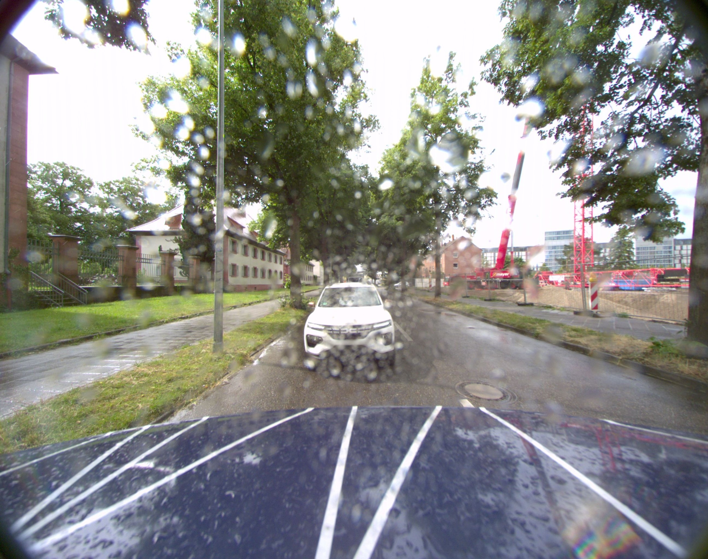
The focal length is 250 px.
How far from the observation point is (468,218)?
18.0m

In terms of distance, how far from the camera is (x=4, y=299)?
10690mm

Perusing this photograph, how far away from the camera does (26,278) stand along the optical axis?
11.4 metres

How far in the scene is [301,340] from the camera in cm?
408

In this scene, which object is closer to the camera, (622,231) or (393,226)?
(622,231)

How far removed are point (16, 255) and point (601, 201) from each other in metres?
21.5

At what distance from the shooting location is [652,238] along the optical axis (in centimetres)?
589

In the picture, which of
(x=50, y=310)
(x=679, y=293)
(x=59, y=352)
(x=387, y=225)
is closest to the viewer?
(x=59, y=352)

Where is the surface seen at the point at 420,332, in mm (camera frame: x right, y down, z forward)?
(2046, 1579, 7852)

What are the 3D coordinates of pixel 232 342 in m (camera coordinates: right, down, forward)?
(-3.19, 1.56, 6.48)

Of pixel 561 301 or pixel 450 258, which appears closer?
pixel 561 301

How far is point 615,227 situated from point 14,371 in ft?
43.1

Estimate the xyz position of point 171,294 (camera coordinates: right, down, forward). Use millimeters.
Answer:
(-14980, 1022, 20313)

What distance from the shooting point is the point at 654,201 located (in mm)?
5630

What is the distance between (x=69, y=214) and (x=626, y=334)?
46.5 metres

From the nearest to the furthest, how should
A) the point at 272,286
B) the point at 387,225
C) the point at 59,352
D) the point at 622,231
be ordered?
the point at 59,352 → the point at 622,231 → the point at 387,225 → the point at 272,286

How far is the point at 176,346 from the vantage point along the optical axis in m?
5.97

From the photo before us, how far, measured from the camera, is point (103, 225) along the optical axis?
3199 centimetres

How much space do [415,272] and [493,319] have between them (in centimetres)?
5961

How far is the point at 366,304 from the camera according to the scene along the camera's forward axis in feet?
19.2

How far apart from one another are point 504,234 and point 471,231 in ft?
110

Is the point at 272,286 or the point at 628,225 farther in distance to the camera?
the point at 272,286

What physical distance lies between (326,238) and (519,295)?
97.1ft
